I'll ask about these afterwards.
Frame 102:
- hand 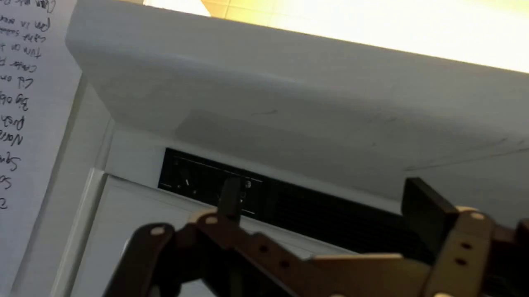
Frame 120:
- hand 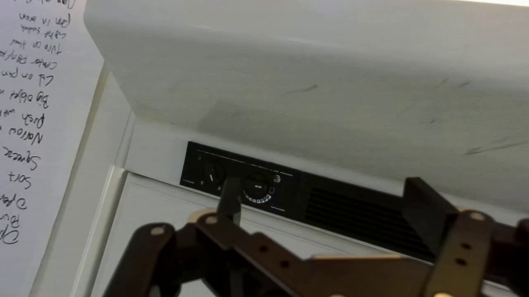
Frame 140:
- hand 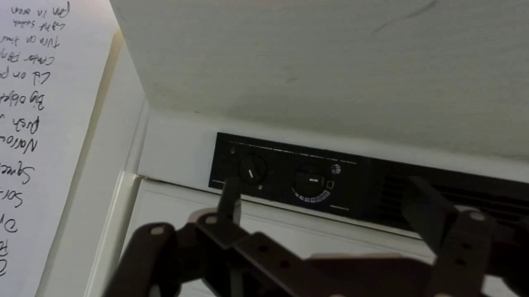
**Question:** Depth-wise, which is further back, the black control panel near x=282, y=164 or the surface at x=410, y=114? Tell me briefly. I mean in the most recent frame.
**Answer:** The black control panel near x=282, y=164 is further away.

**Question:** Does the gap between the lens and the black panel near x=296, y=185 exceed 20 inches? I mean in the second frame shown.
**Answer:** nope

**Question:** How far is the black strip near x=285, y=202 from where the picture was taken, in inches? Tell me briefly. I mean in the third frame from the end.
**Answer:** Close to 12.9 inches.

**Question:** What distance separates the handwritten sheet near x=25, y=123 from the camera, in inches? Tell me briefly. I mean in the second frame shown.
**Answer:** Approximately 16.2 inches.

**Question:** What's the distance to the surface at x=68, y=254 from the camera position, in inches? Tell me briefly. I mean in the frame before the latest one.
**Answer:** Maybe 14.8 inches.

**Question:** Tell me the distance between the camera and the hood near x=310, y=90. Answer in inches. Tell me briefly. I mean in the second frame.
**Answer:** I'd say 7.9 inches.

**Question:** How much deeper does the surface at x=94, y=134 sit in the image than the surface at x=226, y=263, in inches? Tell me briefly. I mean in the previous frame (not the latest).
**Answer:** 11.4 inches.

